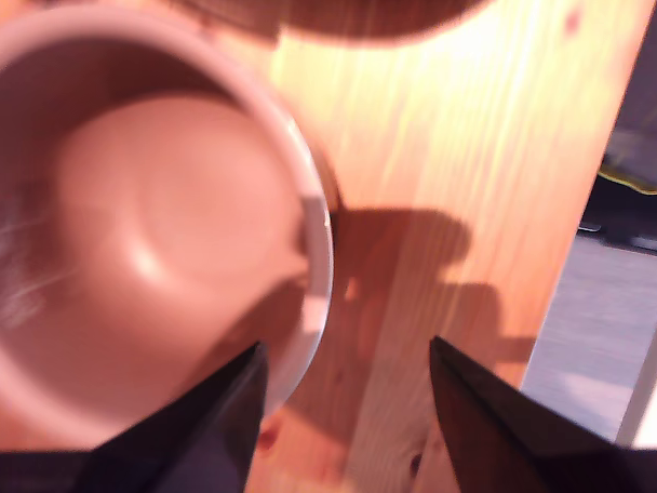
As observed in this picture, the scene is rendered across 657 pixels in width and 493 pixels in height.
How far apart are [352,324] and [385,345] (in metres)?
0.024

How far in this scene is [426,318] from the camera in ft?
0.968

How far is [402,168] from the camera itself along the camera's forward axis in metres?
0.279

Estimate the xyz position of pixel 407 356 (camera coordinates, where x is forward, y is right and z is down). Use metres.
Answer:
(0.303, 0.049, 0.068)

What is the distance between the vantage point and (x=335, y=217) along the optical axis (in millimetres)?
293

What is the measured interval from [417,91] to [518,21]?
6.0 centimetres

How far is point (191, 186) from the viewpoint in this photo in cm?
29.2

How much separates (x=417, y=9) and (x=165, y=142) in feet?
0.514

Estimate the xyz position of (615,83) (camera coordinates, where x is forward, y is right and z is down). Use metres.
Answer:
(0.250, 0.146, -0.083)

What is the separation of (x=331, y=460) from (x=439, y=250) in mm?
160

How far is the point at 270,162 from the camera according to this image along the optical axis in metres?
0.282

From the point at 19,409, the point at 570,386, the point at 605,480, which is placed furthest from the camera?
the point at 570,386

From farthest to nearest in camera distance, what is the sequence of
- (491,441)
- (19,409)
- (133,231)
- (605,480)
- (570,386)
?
1. (570,386)
2. (133,231)
3. (19,409)
4. (491,441)
5. (605,480)

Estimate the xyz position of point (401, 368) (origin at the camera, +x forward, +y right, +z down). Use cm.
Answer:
(30.5, 4.5, 7.6)

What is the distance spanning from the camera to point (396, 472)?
0.321 meters

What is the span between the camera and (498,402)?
0.308 feet

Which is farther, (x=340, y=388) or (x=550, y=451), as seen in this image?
(x=340, y=388)

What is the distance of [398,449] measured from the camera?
0.317 m

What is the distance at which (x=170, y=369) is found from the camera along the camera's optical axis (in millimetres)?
268

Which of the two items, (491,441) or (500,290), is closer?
(491,441)

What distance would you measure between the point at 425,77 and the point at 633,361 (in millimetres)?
1002

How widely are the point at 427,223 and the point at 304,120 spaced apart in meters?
0.093

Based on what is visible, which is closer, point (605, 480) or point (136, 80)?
point (605, 480)
